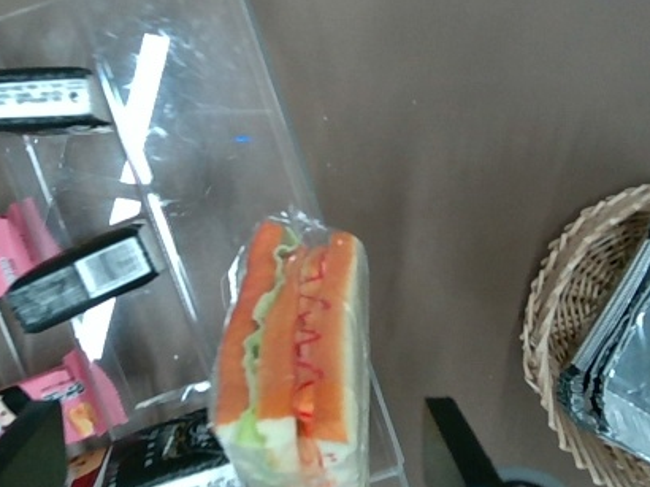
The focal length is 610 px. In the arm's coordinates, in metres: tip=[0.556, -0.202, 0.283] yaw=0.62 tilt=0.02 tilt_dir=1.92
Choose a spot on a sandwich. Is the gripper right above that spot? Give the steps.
Sandwich: pixel (292, 360)
Going straight down, the gripper lands at: (262, 310)
Gap right in the image: about 0.011 m
Gap up in the image: about -0.010 m
Image right, in the arm's axes = (cos(yaw), sin(yaw)) = (cos(0.62), sin(0.62)) = (0.814, 0.581)
Image up, in the arm's axes = (-sin(yaw), cos(yaw)) = (-0.581, 0.814)
Move = gap right * image right + gap up * image up = 0.011 * (0.814, 0.581) + (-0.010) * (-0.581, 0.814) = (0.015, -0.002) m
New position = tip + move = (0.556, -0.202) + (0.015, -0.002) = (0.571, -0.204) m
Length of the move = sqrt(0.015^2 + (-0.002)^2) = 0.015 m
Lined up (within 0.02 m)? 0.015 < 0.02, so yes
